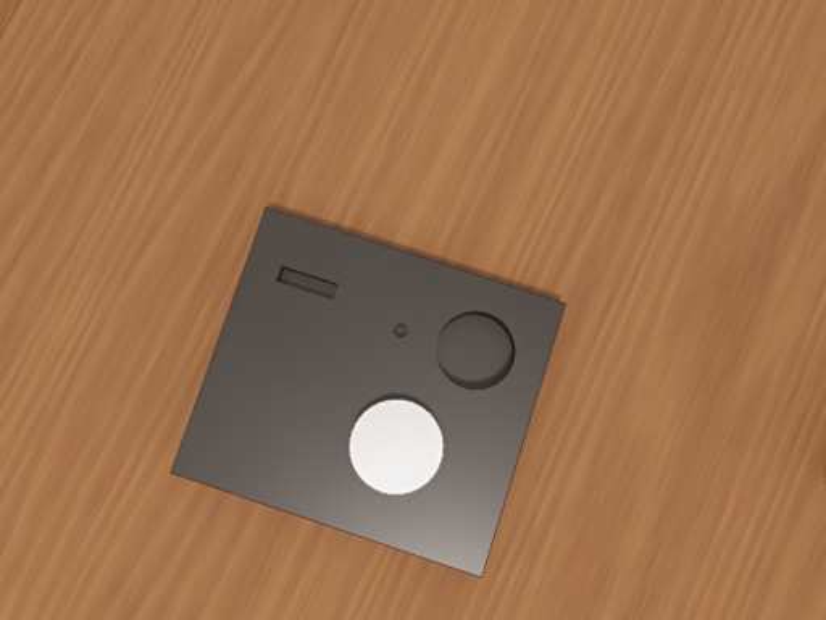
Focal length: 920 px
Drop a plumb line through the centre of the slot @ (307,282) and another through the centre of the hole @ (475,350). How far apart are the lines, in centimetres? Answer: 7 centimetres
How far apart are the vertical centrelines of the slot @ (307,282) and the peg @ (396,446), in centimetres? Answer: 7 centimetres
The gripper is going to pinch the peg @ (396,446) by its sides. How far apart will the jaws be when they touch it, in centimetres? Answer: 3 centimetres
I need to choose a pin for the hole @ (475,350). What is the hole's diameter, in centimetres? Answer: 3 centimetres
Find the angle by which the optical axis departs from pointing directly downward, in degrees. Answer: 8 deg
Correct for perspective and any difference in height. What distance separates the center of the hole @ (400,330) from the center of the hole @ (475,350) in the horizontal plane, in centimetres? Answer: 3 centimetres
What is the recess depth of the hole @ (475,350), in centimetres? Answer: 1 centimetre
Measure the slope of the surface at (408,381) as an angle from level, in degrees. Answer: 0 deg
